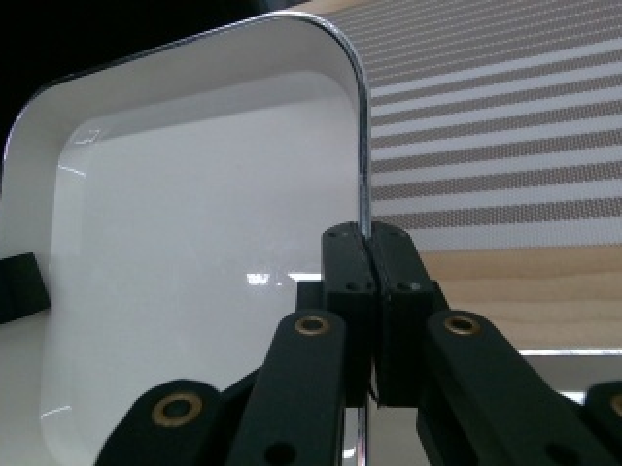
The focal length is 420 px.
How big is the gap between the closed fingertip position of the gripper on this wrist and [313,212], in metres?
0.019

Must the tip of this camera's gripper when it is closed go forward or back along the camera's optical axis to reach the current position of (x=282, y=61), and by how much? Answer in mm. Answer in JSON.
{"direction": "forward", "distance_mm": 24}

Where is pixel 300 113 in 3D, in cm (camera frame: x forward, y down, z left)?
(13.5, -3.8, 0.3)

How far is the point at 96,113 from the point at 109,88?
0.018 meters

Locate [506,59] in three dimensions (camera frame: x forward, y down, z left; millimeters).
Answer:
(276, -116, -131)

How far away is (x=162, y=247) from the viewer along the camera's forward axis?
15.1cm

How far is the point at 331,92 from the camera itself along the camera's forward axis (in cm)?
13.0

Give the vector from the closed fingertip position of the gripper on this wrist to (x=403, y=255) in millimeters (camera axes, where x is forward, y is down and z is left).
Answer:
(-31, -2, -5)

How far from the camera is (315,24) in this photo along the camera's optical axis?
11.2 centimetres

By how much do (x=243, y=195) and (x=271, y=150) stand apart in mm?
17

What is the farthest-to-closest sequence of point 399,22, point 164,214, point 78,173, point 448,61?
point 399,22, point 448,61, point 78,173, point 164,214

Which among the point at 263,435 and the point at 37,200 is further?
the point at 37,200

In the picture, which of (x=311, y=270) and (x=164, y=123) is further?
(x=164, y=123)

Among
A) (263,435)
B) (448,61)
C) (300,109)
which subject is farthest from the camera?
(448,61)

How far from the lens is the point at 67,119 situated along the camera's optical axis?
0.178 m

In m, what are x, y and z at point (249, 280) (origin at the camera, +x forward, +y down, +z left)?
(0.125, 0.014, 0.018)

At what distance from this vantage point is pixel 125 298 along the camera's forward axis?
0.503 ft

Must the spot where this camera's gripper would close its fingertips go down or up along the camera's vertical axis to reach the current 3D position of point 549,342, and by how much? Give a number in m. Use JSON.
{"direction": "down", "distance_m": 0.037}

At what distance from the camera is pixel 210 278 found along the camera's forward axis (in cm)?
13.4

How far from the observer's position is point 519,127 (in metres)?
0.235

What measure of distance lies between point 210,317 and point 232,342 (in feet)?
0.041

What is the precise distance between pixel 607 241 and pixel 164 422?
7.60 inches

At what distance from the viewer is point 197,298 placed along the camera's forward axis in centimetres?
13.5

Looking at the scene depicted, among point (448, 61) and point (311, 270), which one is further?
point (448, 61)

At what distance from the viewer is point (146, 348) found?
0.140 meters

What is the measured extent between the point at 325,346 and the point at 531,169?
19.5cm

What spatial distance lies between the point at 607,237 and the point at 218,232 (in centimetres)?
16.3
